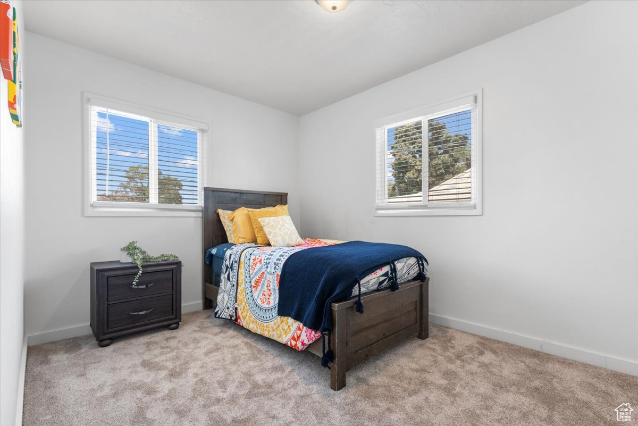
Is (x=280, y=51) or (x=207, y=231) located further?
(x=207, y=231)

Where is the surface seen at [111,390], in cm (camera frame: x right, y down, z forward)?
(-124, 106, 185)

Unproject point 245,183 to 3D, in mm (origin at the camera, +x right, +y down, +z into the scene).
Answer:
(-943, -374, 3949)

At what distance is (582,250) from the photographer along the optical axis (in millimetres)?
2236

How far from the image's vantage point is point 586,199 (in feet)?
7.28

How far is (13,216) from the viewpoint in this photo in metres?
1.32

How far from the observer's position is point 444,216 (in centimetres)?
297

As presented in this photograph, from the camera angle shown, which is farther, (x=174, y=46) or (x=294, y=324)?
(x=174, y=46)

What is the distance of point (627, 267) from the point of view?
2.07 meters

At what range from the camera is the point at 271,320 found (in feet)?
7.66

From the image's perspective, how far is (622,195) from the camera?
208cm

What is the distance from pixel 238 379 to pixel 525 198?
8.31 ft

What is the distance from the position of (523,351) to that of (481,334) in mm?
357

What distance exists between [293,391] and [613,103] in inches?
112

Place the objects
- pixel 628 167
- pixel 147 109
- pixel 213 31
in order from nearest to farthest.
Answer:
pixel 628 167, pixel 213 31, pixel 147 109

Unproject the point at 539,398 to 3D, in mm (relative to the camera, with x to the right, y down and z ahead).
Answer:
(1270, 1067, 1773)

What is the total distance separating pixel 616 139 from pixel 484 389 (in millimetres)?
1893

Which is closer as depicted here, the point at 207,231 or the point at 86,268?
the point at 86,268

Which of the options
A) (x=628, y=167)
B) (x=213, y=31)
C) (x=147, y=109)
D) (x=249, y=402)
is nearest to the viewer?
(x=249, y=402)

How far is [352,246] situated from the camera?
8.84 feet

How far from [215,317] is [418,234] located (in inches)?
85.3

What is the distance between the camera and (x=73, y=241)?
2.70 metres

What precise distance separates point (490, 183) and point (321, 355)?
6.61 feet
